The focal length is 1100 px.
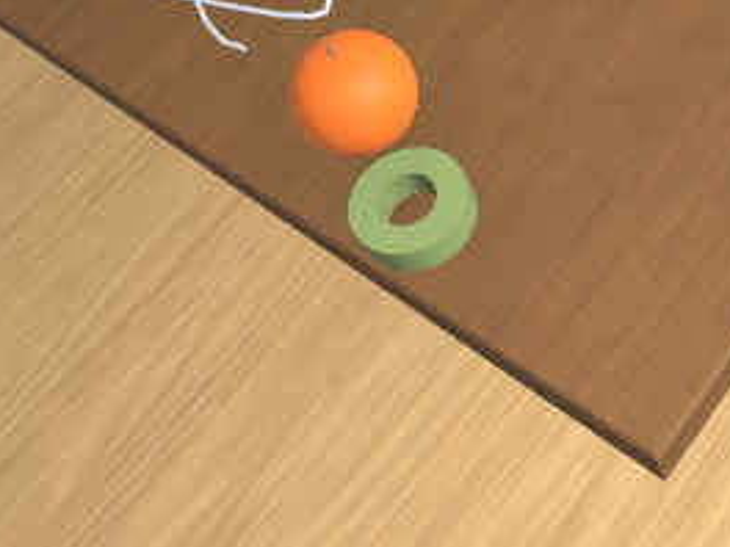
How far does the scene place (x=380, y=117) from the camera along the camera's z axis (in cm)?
56.6

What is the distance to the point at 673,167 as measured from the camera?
0.541 meters

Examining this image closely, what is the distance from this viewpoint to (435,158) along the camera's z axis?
57.0 cm

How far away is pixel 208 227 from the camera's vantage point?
1546 millimetres

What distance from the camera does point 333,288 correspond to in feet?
4.680

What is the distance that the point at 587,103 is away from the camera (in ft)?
1.894

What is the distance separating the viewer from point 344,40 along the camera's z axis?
1.877 ft
